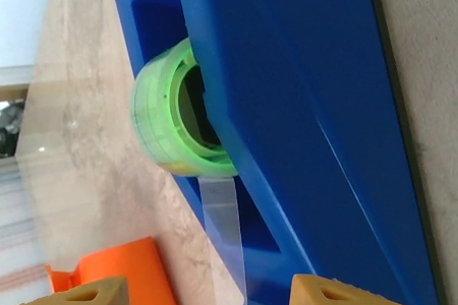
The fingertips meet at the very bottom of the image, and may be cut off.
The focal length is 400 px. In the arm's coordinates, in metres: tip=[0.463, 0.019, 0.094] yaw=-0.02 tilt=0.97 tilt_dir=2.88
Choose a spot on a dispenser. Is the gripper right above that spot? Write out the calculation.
Dispenser: at (312, 60)
Going straight down, the gripper lands at: (296, 256)
Gap right in the picture: about -0.009 m (measured in the arm's xy plane; from this camera angle, the point appears right of the landing spot)
Gap up in the picture: about 0.052 m
Picture right, in the arm's axes = (cos(yaw), sin(yaw)) = (cos(-0.02), sin(-0.02)) = (1.000, -0.020)
Picture up, in the arm's axes = (-sin(yaw), cos(yaw)) = (0.020, 1.000)
Move = gap right * picture right + gap up * picture up = -0.009 * (1.000, -0.020) + 0.052 * (0.020, 1.000) = (-0.008, 0.052) m
Goal = tip + move = (0.463, 0.019) + (-0.008, 0.052) = (0.455, 0.071) m
Distance to move = sqrt((-0.008)^2 + 0.052^2) = 0.053 m
Lined up (within 0.02 m)? 0.053 >= 0.02, so no
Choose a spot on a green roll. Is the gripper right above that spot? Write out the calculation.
Green roll: at (170, 111)
Going straight down, the gripper lands at: (296, 256)
Gap right in the picture: about -0.024 m
Gap up in the picture: about 0.040 m
Picture right, in the arm's axes = (cos(yaw), sin(yaw)) = (cos(-0.02), sin(-0.02)) = (1.000, -0.020)
Picture up, in the arm's axes = (-sin(yaw), cos(yaw)) = (0.020, 1.000)
Move = gap right * picture right + gap up * picture up = -0.024 * (1.000, -0.020) + 0.040 * (0.020, 1.000) = (-0.023, 0.040) m
Goal = tip + move = (0.463, 0.019) + (-0.023, 0.040) = (0.440, 0.059) m
Distance to move = sqrt((-0.023)^2 + 0.040^2) = 0.046 m
Lined up (within 0.02 m)? 0.046 >= 0.02, so no
